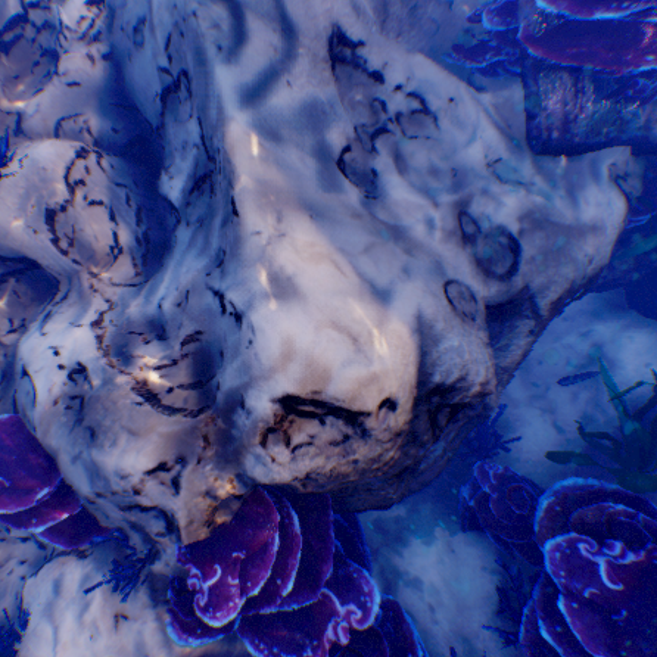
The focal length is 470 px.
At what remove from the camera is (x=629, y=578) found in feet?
10.2

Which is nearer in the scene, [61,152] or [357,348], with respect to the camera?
[357,348]

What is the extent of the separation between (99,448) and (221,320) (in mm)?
1185

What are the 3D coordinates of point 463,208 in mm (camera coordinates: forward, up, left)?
(4102, 998, -1106)

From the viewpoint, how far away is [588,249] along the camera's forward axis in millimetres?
4514

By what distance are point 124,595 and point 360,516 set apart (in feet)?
7.89

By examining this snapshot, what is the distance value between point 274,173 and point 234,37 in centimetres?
96

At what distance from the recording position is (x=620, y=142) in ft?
16.0

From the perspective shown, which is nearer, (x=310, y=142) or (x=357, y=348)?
(x=357, y=348)

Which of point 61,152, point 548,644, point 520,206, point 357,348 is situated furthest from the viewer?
point 520,206

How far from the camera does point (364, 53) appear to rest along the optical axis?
398cm

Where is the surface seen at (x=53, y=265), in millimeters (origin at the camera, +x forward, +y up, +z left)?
(3926, 543, 2404)

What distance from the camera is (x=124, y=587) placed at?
3.37m

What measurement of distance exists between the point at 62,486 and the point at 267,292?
2.35 metres

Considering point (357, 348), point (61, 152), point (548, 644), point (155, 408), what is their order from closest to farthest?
point (357, 348)
point (155, 408)
point (548, 644)
point (61, 152)

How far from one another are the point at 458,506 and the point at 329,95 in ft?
12.5

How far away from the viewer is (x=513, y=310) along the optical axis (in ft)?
13.8

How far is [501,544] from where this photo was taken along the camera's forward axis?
4372 mm

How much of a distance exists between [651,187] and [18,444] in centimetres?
644

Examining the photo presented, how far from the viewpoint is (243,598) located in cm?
305

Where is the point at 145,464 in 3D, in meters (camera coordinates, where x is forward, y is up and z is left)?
(2.94, -0.89, 1.20)

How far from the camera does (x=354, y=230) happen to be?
3251 millimetres
